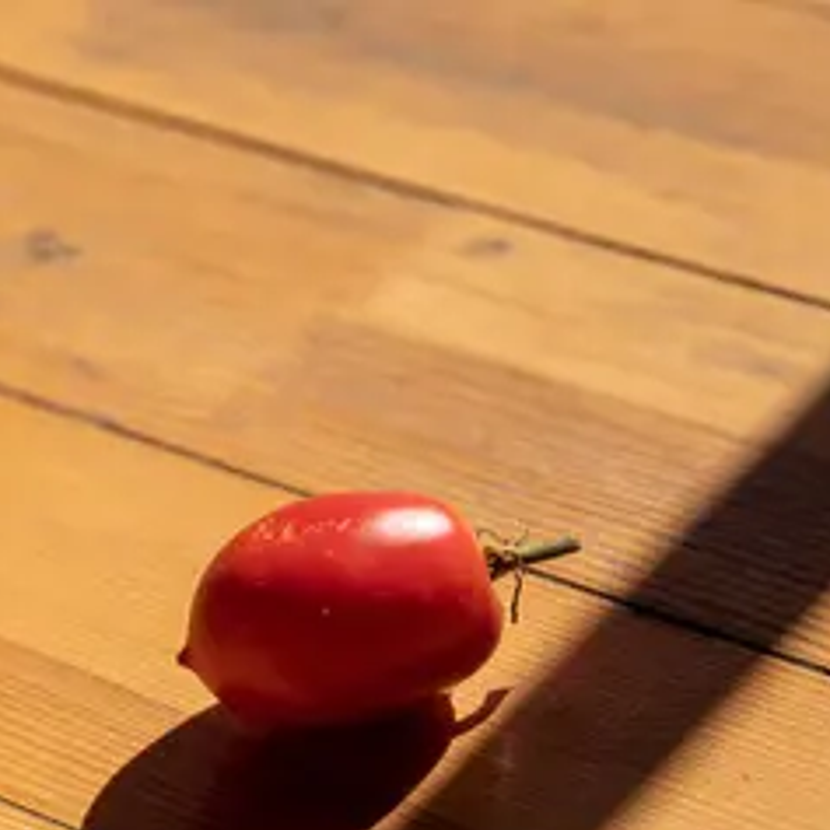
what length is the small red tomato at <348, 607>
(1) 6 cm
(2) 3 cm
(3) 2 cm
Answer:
1
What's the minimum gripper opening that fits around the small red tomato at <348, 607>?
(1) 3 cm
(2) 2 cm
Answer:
1
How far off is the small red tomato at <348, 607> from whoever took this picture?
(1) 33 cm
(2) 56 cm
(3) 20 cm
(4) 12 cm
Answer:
2
